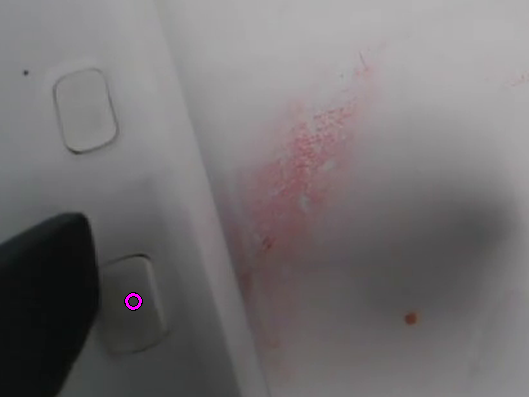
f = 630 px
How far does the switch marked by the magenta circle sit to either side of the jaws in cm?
Best guess: 4.3 centimeters left.

